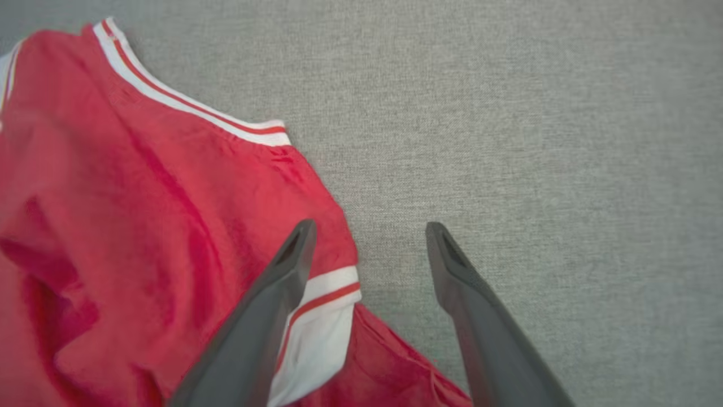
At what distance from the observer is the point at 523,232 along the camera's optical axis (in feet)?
0.41

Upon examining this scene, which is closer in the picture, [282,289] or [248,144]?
[282,289]

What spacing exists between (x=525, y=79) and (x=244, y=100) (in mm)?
152

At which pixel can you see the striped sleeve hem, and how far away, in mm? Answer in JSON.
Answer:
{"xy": [322, 294], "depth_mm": 117}

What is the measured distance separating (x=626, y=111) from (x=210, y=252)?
217 mm

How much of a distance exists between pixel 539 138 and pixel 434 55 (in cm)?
6.9

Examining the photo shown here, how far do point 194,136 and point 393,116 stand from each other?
0.10 metres

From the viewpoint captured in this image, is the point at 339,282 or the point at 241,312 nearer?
the point at 241,312

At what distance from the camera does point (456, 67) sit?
0.15 m

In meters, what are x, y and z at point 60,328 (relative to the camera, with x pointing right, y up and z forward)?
(-0.145, -0.061, 0.127)

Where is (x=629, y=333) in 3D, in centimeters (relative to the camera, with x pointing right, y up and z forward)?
(11.6, -5.7, 11.4)

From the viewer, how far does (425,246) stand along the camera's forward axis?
0.424 ft

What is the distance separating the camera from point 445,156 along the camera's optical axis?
0.14 m

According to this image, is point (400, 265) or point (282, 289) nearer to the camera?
point (282, 289)

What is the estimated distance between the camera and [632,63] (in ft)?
0.46

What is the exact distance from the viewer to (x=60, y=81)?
16.4cm

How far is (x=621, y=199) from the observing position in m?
0.12

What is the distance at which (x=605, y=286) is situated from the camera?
0.12m
